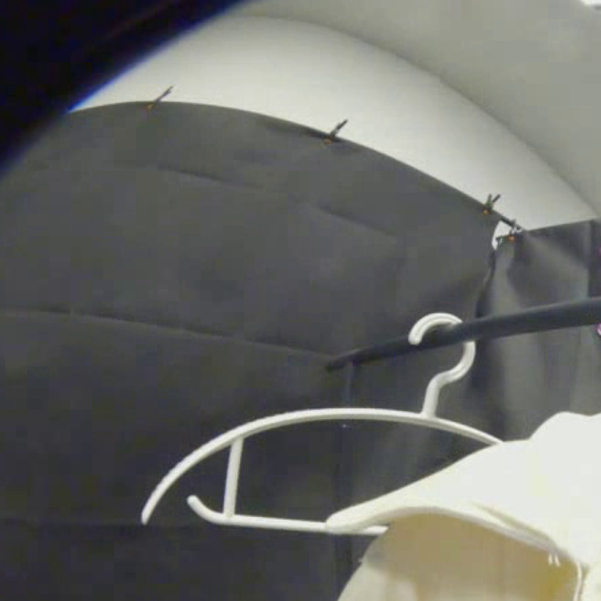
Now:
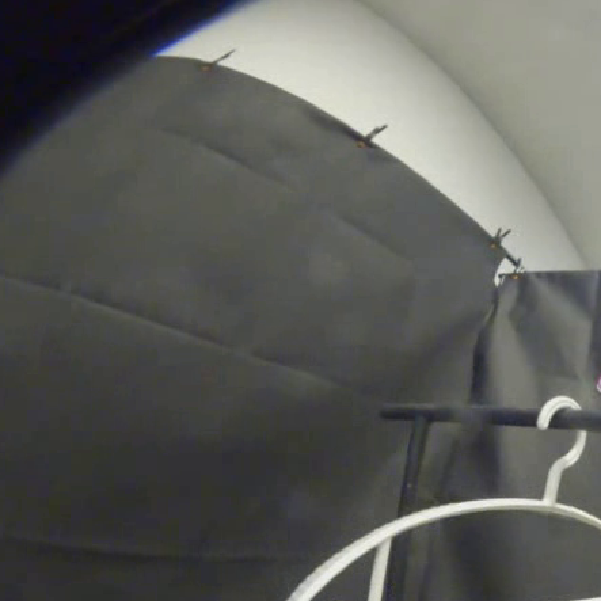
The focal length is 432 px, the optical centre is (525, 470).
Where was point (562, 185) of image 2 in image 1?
[558, 148]
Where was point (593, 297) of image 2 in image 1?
[587, 246]
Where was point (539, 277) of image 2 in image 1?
[533, 234]
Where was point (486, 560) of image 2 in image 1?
hidden
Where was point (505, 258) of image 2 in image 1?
[500, 221]
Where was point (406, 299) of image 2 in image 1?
[396, 272]
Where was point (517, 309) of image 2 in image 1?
[515, 267]
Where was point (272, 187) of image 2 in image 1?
[245, 194]
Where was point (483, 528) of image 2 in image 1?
hidden
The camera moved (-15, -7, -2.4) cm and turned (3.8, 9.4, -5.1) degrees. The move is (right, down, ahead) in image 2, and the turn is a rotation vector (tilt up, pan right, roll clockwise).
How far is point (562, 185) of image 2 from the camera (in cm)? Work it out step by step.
Match in image 1: (558, 148)
Lens distortion: too large to triangulate
Depth by eye ≈ 190.7 cm
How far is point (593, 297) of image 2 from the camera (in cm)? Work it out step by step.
Match in image 1: (587, 246)
Lens distortion: too large to triangulate
Depth by eye ≈ 127.3 cm
